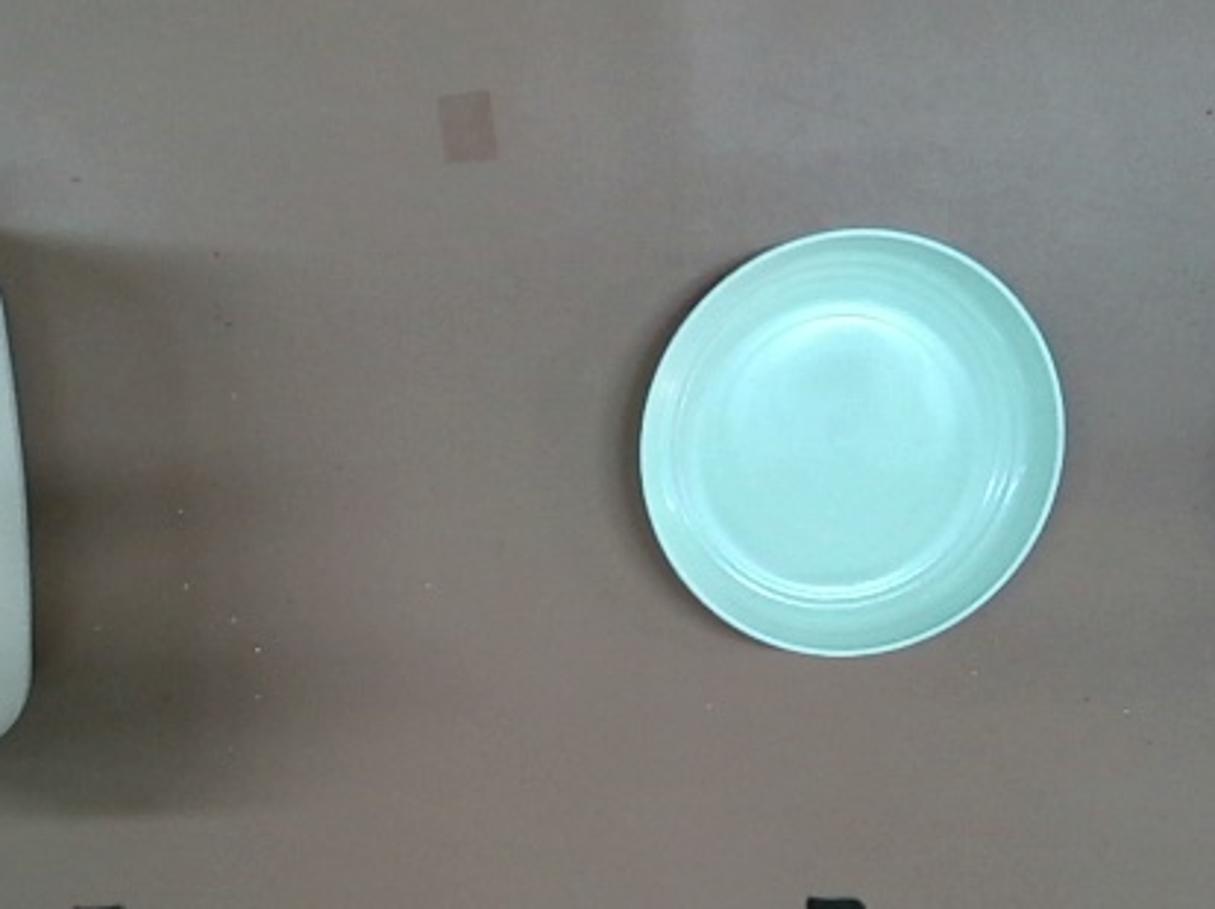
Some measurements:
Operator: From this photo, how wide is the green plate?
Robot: 19.9 cm, roughly.
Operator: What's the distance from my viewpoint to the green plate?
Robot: 53.9 cm.
